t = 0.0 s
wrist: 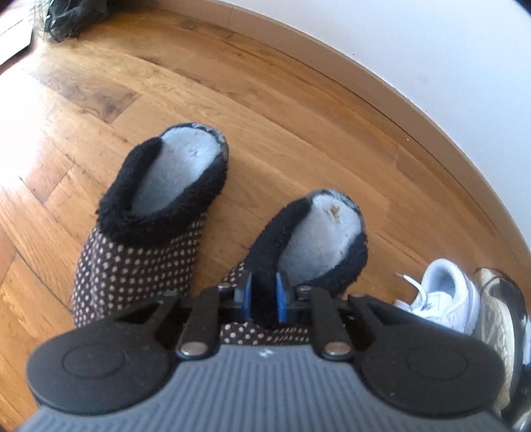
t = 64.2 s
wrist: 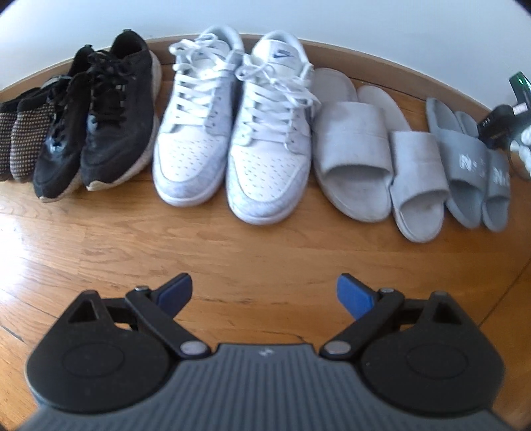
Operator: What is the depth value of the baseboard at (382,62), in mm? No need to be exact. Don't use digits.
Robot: Three hundred twenty-four millimetres
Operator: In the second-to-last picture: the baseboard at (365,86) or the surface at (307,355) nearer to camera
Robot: The surface at (307,355)
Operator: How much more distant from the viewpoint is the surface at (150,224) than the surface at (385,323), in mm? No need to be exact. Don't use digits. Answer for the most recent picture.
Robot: One hundred eighty-six millimetres
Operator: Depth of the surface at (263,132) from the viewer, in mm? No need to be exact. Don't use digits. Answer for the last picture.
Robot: Two hundred thirty-two millimetres
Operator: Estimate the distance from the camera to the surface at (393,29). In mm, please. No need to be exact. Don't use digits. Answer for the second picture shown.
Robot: Two hundred seventy-three millimetres
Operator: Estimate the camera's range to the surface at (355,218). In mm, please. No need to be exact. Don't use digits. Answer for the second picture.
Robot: Two hundred sixty-four millimetres
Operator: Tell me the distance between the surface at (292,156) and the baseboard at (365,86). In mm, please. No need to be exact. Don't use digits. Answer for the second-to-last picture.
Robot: Two hundred fourteen millimetres
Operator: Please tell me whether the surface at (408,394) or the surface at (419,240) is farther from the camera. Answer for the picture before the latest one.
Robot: The surface at (419,240)
